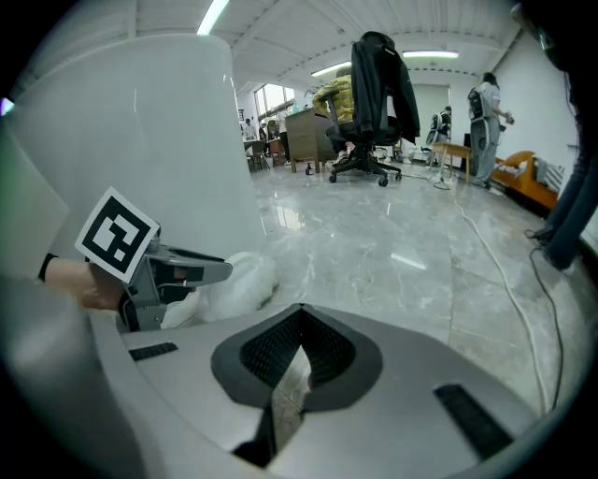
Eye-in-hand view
**Question:** For this image, is the point at (x=353, y=192) less than 110 cm away from the camera?
[A] No
[B] Yes
**Answer:** [B]

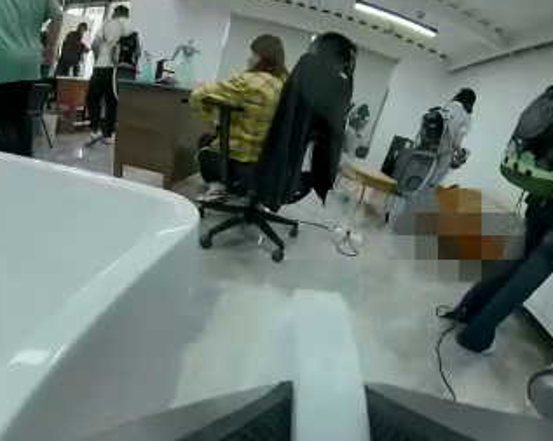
**Question:** For this image, is the point at (x=430, y=86) less than 660 cm away from the camera?
[A] No
[B] Yes
**Answer:** [B]

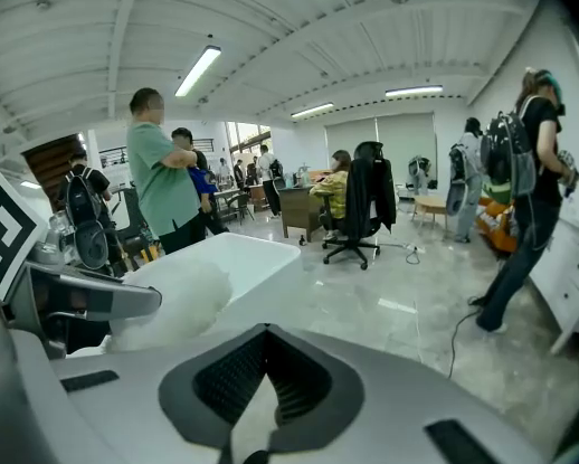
**Question:** For this image, is the point at (x=248, y=148) less than 800 cm away from the camera?
[A] No
[B] Yes
**Answer:** [B]

